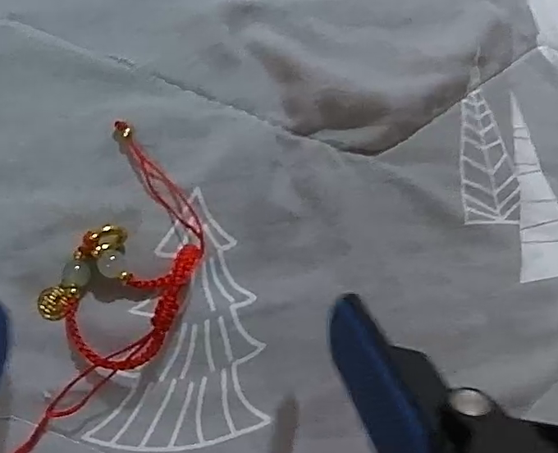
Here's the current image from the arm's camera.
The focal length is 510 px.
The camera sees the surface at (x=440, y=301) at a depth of 172 millimetres.
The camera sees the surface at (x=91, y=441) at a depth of 129 millimetres.
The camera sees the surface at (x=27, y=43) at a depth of 145 millimetres.
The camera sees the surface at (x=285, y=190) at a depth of 162 millimetres.
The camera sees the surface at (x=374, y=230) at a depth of 169 millimetres.
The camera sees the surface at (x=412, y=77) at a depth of 185 millimetres.
